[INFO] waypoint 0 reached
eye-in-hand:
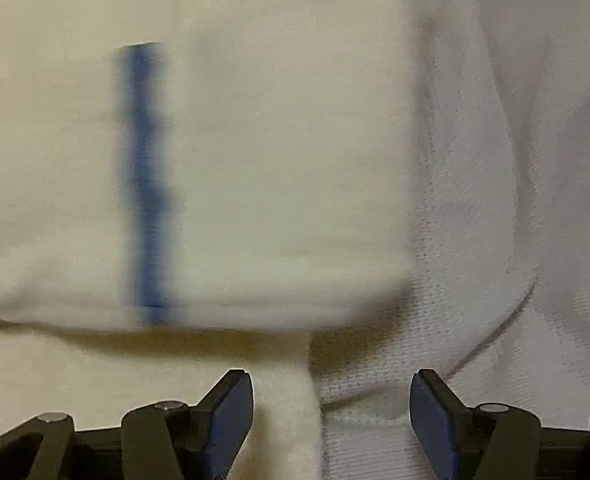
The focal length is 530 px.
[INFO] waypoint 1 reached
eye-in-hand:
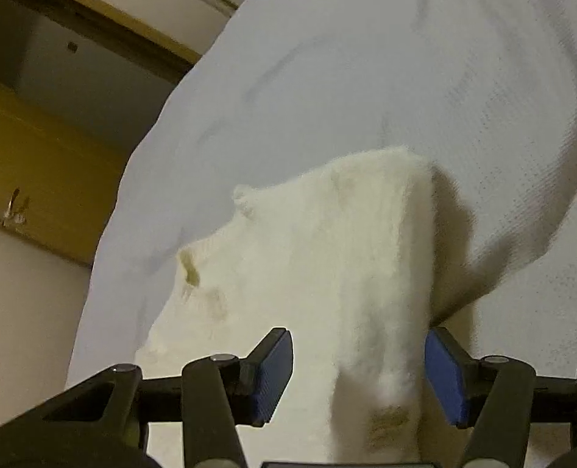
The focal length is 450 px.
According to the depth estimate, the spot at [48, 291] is 201.8 centimetres from the camera.
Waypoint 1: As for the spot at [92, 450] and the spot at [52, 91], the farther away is the spot at [52, 91].
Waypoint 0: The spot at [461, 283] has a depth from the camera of 16.6 centimetres.
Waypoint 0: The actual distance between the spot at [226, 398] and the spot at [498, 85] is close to 16.6 centimetres.
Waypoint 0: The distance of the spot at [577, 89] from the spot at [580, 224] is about 5.7 centimetres.
